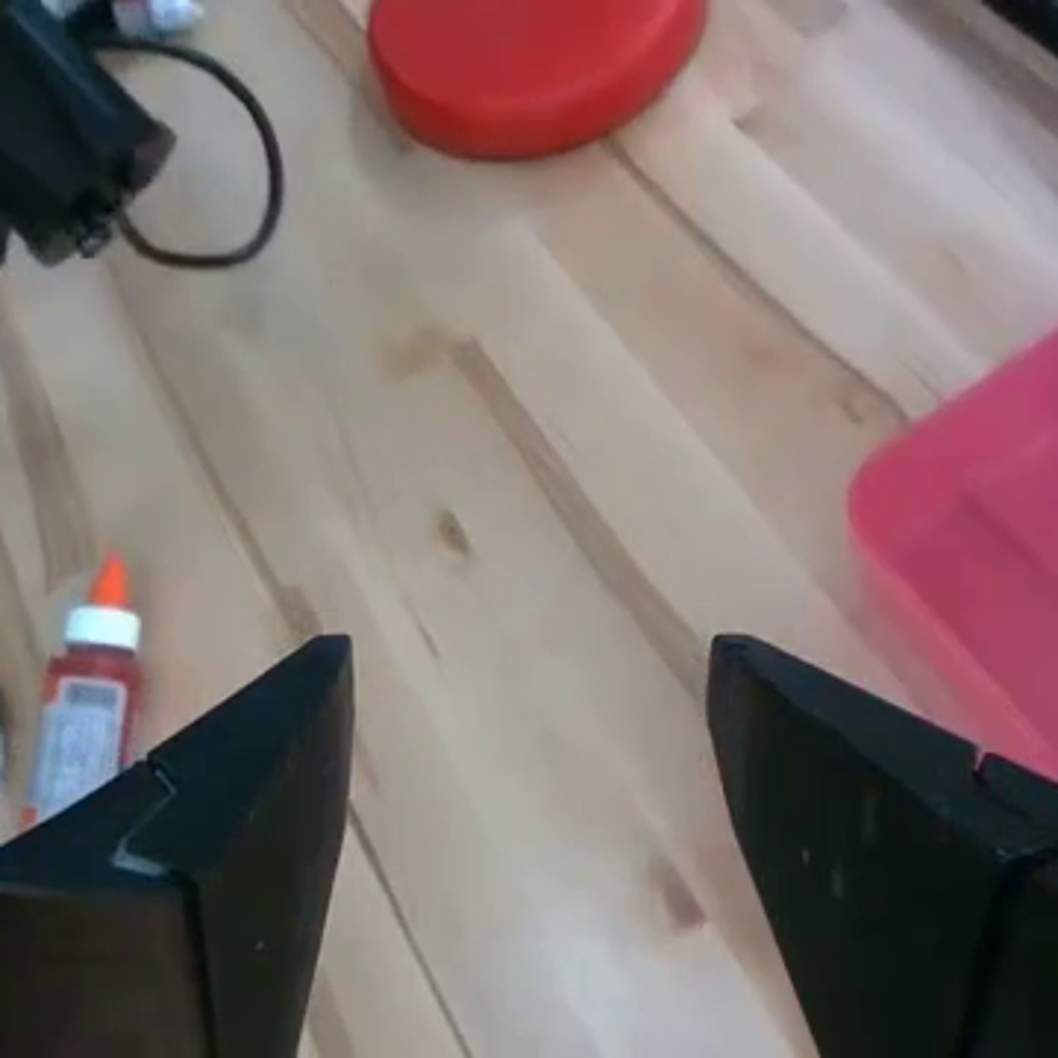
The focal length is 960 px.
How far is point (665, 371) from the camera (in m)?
0.349
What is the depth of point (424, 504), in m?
0.363
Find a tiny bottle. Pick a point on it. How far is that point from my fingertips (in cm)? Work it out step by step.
Where the fingertips would meet: pixel (552, 687), depth ≈ 10.9 cm
Tiny bottle: pixel (95, 677), depth ≈ 34.9 cm
Forward = object depth - fingertip depth = 34.9 - 10.9 = 24.0 cm
Right of the fingertips ≈ -14.3 cm
Down from the fingertips ≈ 3.7 cm
Straight-line distance = √(forward² + right² + down²) = √(24.0² + (-14.3)² + 3.7²) = 28.2 cm
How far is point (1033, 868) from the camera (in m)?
0.061
